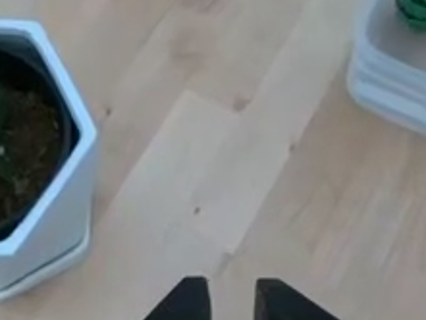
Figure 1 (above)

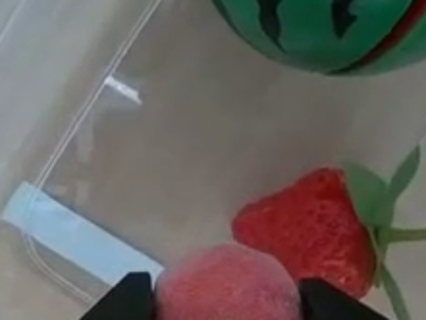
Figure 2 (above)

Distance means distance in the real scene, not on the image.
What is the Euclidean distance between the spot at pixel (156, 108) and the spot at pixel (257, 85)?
2.6 centimetres
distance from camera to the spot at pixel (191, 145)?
15.9 centimetres
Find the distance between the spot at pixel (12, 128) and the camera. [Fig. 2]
15.4 centimetres
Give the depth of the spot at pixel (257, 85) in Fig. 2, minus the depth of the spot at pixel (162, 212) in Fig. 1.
-27.9 centimetres
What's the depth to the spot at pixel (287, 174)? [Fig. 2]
16.3 centimetres
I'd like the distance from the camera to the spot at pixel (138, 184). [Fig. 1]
44.4 centimetres
